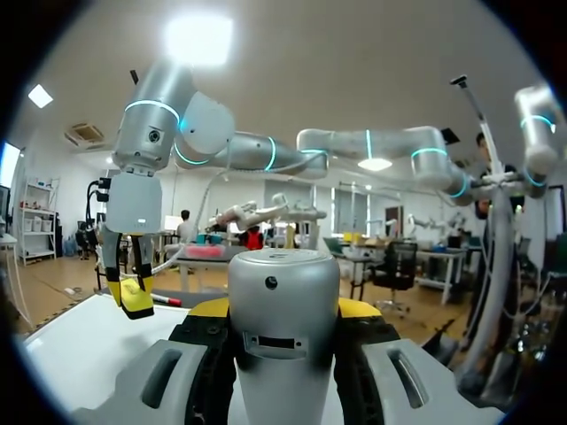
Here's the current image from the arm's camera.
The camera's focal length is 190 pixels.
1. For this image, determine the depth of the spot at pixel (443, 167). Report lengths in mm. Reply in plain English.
The z-distance from the camera to the spot at pixel (443, 167) is 383 mm.
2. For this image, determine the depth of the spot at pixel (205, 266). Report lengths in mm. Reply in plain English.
The z-distance from the camera to the spot at pixel (205, 266) is 1221 mm.
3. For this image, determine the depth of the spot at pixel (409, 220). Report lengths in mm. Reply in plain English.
The z-distance from the camera to the spot at pixel (409, 220) is 3137 mm.
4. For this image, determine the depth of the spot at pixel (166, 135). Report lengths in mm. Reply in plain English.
The z-distance from the camera to the spot at pixel (166, 135) is 198 mm.
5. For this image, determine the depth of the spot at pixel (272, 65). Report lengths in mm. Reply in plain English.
The z-distance from the camera to the spot at pixel (272, 65) is 1489 mm.
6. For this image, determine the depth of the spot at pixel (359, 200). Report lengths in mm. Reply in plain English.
The z-distance from the camera to the spot at pixel (359, 200) is 4930 mm.
